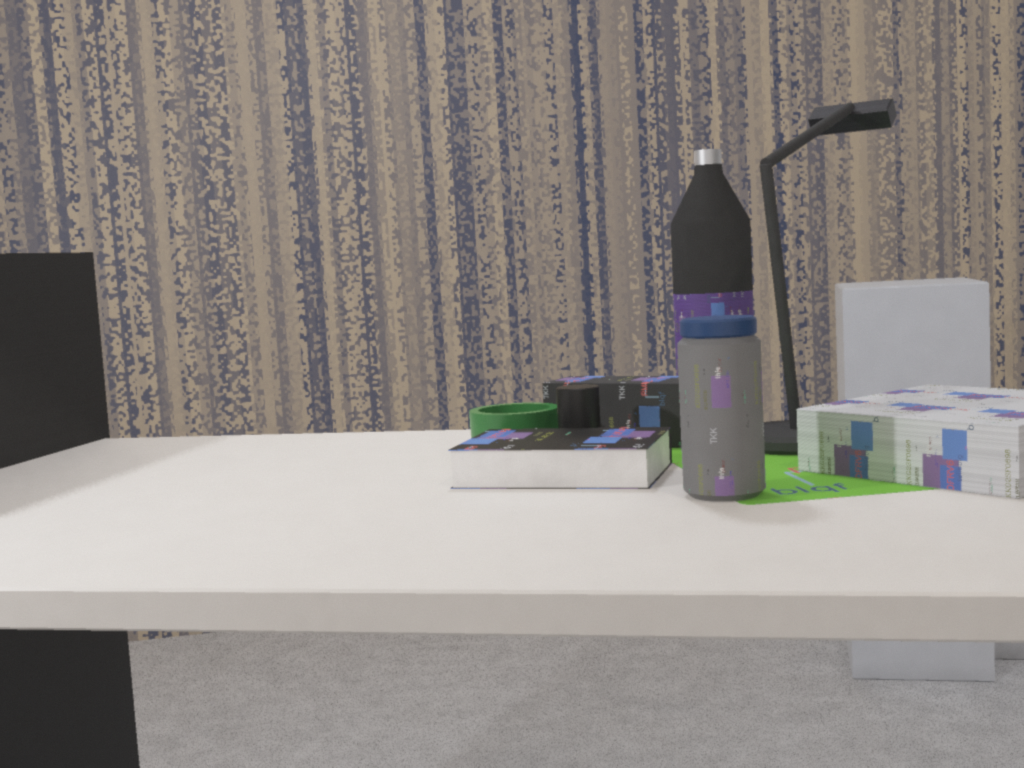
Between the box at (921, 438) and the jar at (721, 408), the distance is 17.1 centimeters.
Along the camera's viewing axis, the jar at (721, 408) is 96.4 centimeters out.
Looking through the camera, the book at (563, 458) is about 106.8 centimeters away.
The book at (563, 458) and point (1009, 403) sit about 38.7 centimeters from each other.
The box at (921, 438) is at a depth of 98.8 centimeters.
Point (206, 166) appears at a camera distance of 334.9 centimeters.
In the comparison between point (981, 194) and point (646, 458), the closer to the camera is point (646, 458).
